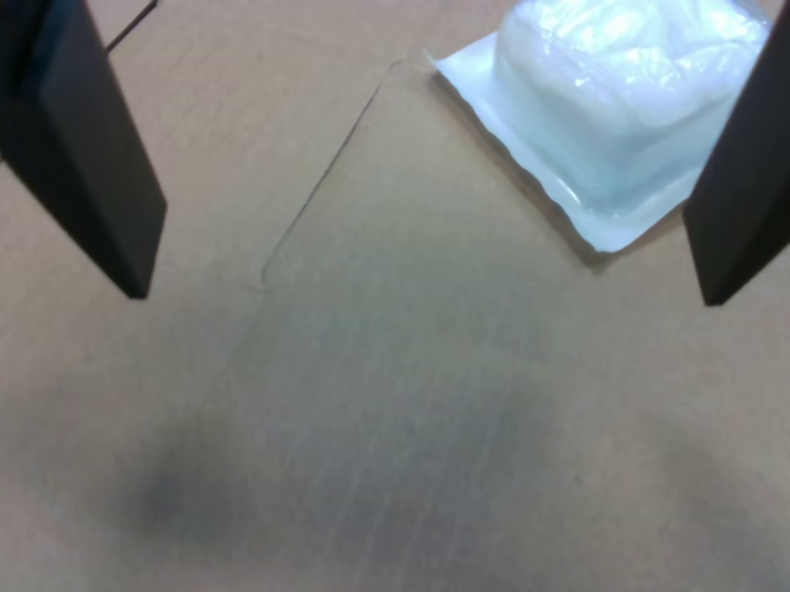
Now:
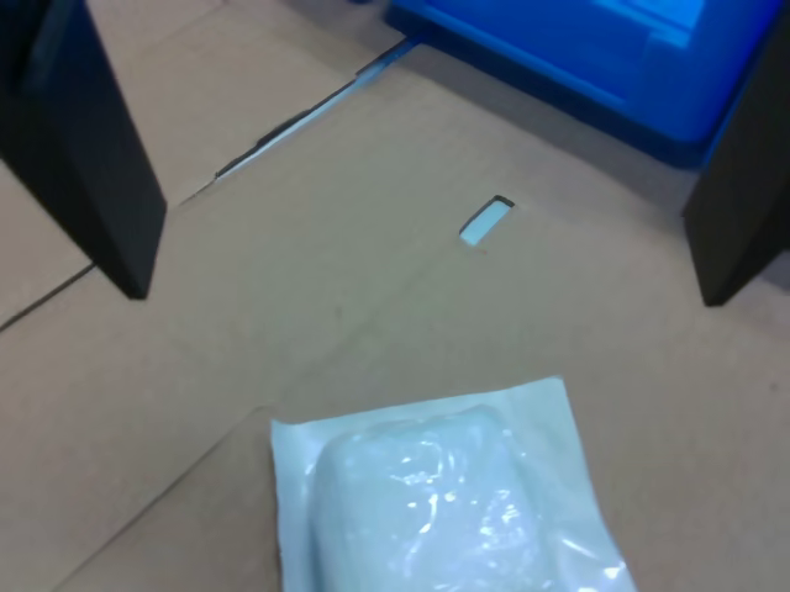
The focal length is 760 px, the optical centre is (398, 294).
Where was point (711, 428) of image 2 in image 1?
out of view
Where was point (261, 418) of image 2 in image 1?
[403, 67]
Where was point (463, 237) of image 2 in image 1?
out of view
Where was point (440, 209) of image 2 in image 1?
out of view
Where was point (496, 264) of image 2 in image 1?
out of view
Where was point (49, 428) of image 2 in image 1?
[194, 126]
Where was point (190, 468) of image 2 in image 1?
[355, 121]
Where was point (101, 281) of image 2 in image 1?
[173, 10]
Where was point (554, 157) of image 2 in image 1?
out of view
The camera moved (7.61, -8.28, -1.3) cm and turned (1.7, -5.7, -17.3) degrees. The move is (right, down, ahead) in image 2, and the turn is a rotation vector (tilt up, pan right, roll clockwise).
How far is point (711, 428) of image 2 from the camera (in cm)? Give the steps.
Same point in image 1: out of view, so can't triangulate
Depth ≈ 23.0 cm
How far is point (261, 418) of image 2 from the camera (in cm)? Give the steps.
Same point in image 1: (403, 67)
Lens distortion: small
With the camera's turn undone = (403, 67) rotated by (-1.7, 5.7, 17.3) degrees = (542, 112)
Shift in y = 112 - 418 = -306 px
Pixels from centre = 112 - 294 = -182 px
Depth = (focal length * move down - pixels from centre * move ahead) / shift = (760 * (-8.28) - (-182) * (-1.3)) / (-306) = (-6292.8 - 236.6) / (-306) = -6529.4 / (-306) = 21.3 cm
